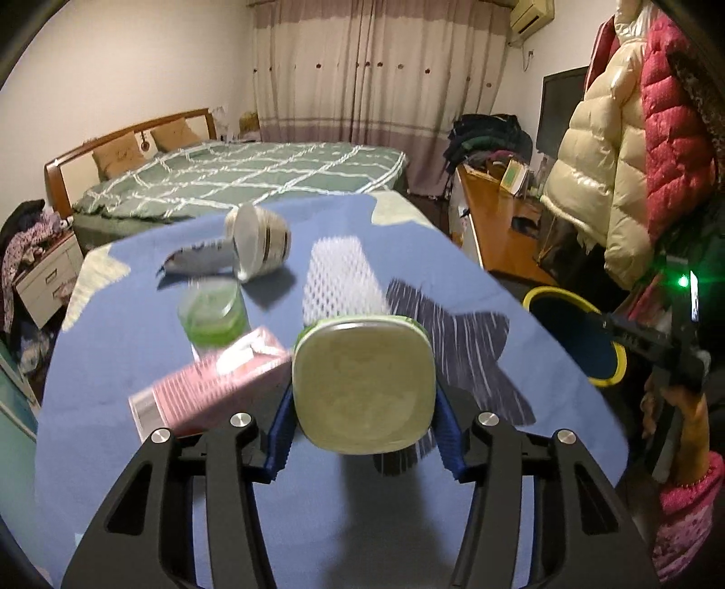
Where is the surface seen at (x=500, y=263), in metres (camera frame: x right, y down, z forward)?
(0.414, -0.104, 0.743)

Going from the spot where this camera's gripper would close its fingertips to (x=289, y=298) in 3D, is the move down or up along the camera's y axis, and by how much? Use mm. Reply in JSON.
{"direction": "up", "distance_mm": 35}

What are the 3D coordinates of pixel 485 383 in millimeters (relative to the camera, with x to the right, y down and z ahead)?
(112, 75, 224)

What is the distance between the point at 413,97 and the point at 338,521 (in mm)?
3110

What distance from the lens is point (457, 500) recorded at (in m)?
0.145

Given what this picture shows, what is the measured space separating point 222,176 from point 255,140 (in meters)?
1.996

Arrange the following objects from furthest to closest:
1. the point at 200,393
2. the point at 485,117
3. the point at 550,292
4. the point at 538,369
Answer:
the point at 485,117, the point at 550,292, the point at 538,369, the point at 200,393

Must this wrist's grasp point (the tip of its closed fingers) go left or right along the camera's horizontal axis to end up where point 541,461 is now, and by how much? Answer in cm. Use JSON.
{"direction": "right", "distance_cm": 5.3}

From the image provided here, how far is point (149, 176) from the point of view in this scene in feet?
4.508

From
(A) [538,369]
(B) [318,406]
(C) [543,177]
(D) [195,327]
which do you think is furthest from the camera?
(C) [543,177]

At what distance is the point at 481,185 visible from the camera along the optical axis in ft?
4.766

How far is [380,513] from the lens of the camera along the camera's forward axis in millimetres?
139

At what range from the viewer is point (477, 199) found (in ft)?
4.005

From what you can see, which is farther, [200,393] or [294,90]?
[294,90]

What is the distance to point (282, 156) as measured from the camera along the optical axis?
5.529 ft

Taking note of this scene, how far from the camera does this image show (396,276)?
33.5cm

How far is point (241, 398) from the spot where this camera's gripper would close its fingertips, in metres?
0.086

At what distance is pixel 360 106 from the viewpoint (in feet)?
8.022

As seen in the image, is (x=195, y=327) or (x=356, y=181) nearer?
(x=195, y=327)

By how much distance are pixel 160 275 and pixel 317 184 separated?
0.965 metres

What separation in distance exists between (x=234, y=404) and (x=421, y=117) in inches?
118.92

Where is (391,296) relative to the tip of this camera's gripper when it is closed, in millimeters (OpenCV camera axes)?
(35, -38, 175)

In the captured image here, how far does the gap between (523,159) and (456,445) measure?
2.340 meters

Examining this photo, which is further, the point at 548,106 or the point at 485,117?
the point at 485,117

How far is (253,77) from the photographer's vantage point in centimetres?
238.2

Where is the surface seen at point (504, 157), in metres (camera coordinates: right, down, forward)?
(1.042, -1.019, 1.626)

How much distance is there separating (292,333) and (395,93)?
2.984m
